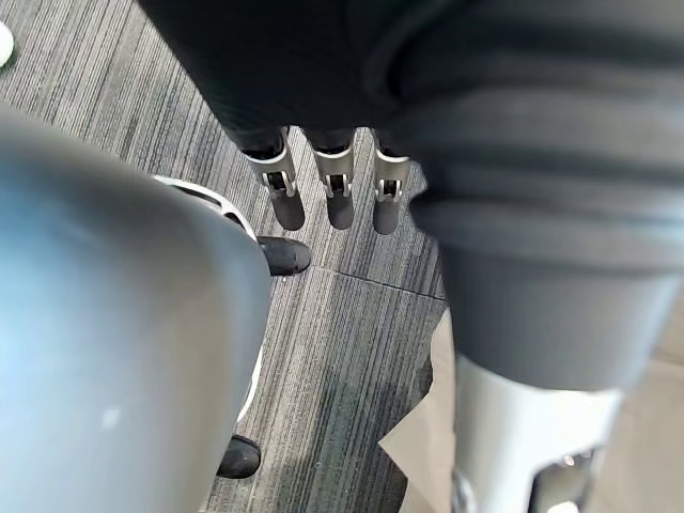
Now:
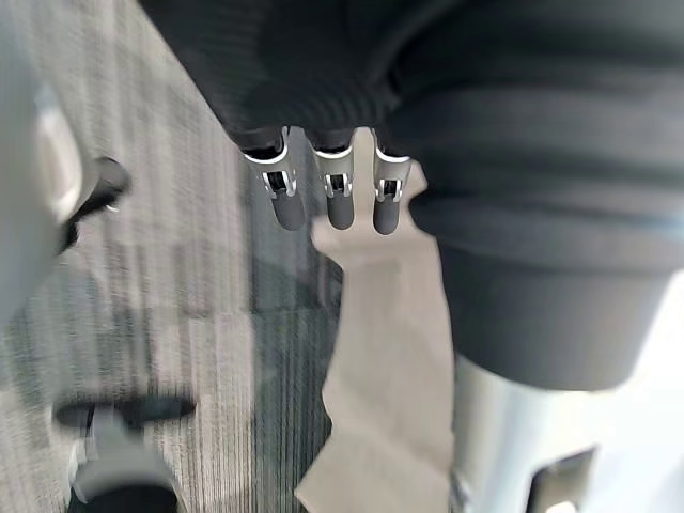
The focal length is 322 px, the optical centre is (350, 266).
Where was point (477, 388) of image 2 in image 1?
on the gripper
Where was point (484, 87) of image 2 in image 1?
on the gripper
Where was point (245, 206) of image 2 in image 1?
hidden
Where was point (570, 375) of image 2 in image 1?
on the gripper
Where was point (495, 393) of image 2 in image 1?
on the gripper
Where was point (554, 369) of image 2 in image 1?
on the gripper
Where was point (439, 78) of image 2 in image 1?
on the gripper
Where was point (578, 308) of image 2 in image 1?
on the gripper
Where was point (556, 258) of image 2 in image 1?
on the gripper
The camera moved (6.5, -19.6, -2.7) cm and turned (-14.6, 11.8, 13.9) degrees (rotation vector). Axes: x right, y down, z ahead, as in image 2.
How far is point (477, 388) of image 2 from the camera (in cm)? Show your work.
In image 1: it moves with the camera, so can't triangulate
Depth ≈ 6.8 cm
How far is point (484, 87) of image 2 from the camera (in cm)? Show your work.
In image 1: it moves with the camera, so can't triangulate
Depth ≈ 4.6 cm
